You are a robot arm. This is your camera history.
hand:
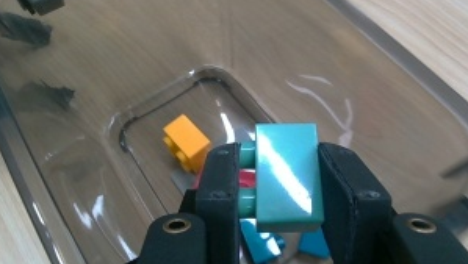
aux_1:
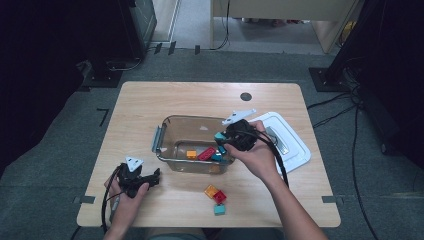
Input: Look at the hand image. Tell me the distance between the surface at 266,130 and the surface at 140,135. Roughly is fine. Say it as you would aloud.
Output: Twenty centimetres
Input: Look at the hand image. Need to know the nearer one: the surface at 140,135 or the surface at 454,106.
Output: The surface at 454,106
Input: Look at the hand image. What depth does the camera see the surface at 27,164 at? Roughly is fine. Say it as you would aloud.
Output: Thirteen centimetres
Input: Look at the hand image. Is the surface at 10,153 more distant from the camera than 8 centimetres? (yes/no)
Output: Yes
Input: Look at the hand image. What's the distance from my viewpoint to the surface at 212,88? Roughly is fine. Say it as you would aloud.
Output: Thirty centimetres
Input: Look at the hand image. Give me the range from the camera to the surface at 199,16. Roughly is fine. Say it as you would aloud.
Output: Twenty-seven centimetres
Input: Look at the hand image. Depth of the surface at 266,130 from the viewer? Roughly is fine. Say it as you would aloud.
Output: Eleven centimetres
